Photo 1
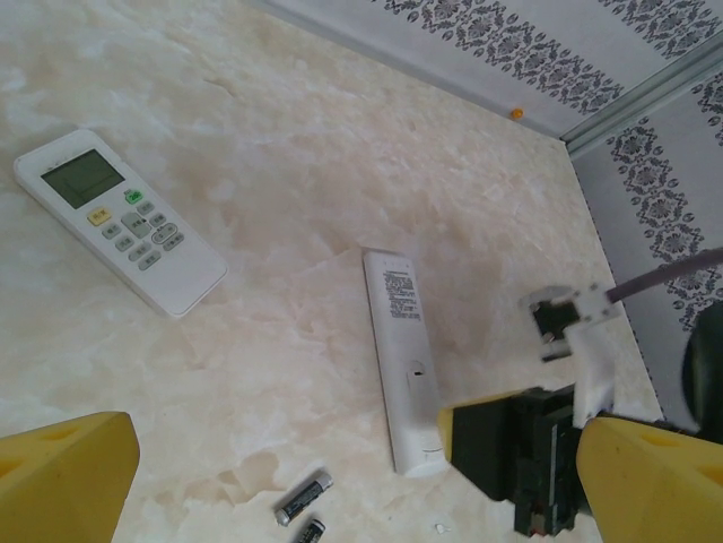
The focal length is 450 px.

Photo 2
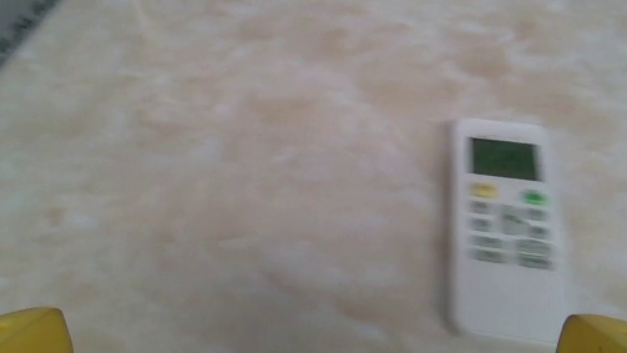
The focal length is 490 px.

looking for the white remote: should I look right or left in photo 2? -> right
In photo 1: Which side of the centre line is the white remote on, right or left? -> left
